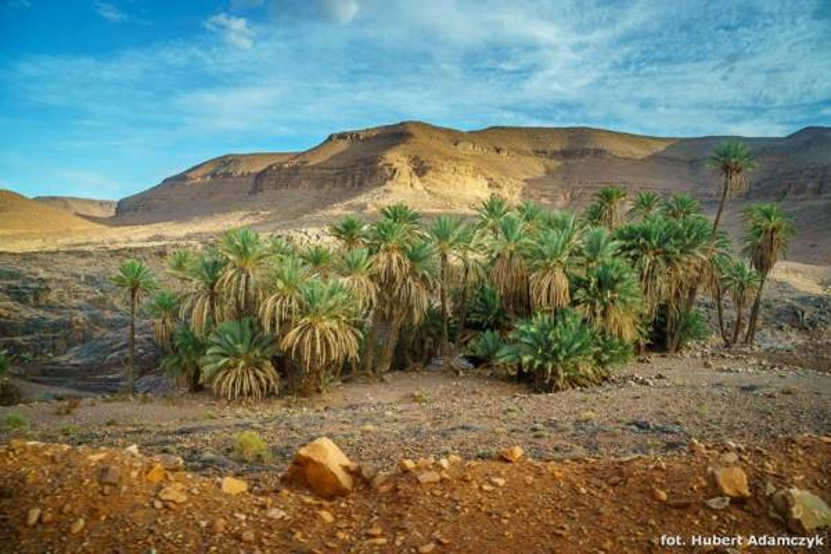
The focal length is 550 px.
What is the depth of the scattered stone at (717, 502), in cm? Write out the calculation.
Endpoints: (704, 501), (730, 503)
Actual span ≈ 23.4 cm
Apparent span = √((730 - 704)² + (503 - 501)²) = 26 px
Depth = focal length · actual span / apparent span = 550 · 23.4 / 26 = 495.0 cm
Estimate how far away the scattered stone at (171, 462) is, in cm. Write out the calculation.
Endpoints: (160, 461), (183, 461)
Actual span ≈ 25.6 cm
Apparent span = 183 - 160 = 23 px
Depth = focal length · actual span / apparent span = 550 · 25.6 / 23 = 612.2 cm
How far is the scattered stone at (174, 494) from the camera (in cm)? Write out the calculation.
Endpoints: (157, 494), (187, 494)
Actual span ≈ 27.5 cm
Apparent span = 187 - 157 = 30 px
Depth = focal length · actual span / apparent span = 550 · 27.5 / 30 = 504.2 cm
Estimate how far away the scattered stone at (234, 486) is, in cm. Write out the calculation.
Endpoints: (220, 483), (247, 489)
Actual span ≈ 27.5 cm
Apparent span = √((247 - 220)² + (489 - 483)²) = 28 px
Depth = focal length · actual span / apparent span = 550 · 27.5 / 28 = 540.2 cm
